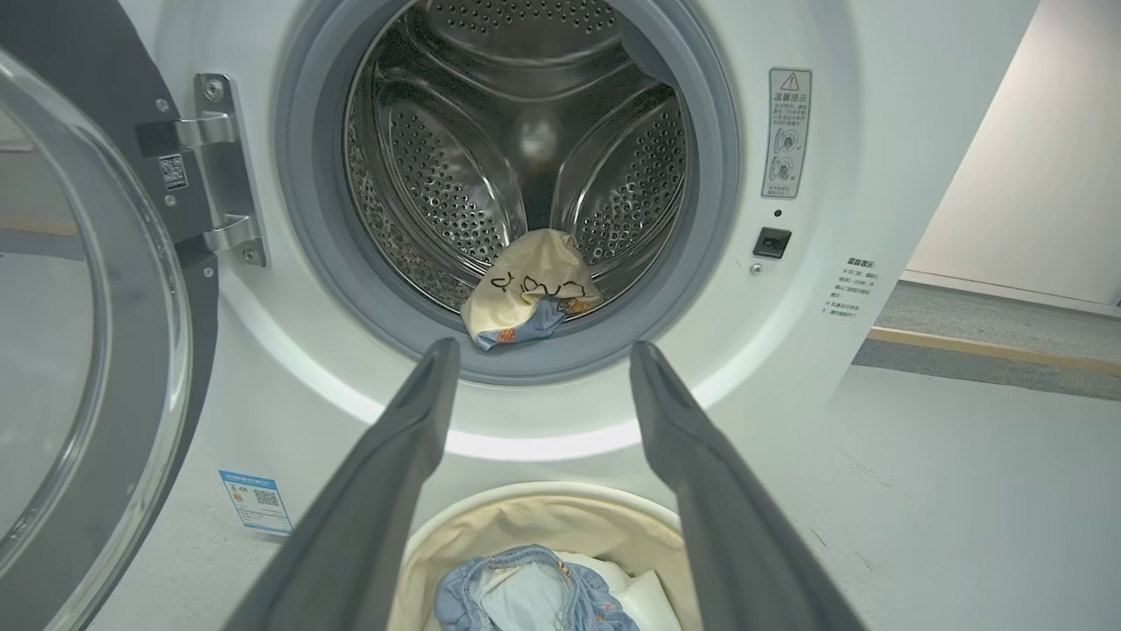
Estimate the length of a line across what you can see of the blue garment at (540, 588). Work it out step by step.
Actual size: about 15.8 cm
Opposite edges: (437, 588), (607, 588)
Apparent size = 607 - 437 = 170 px
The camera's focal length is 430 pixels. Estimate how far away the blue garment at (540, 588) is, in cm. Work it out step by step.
Depth = focal length * actual size / apparent size = 430 * 15.8 / 170 = 40.0 cm
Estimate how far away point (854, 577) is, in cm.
60.8
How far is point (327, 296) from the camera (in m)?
0.362
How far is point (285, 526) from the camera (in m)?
0.505
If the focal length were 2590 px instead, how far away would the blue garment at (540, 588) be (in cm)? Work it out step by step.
Depth = focal length * actual size / apparent size = 2590 * 15.8 / 170 = 240.7 cm
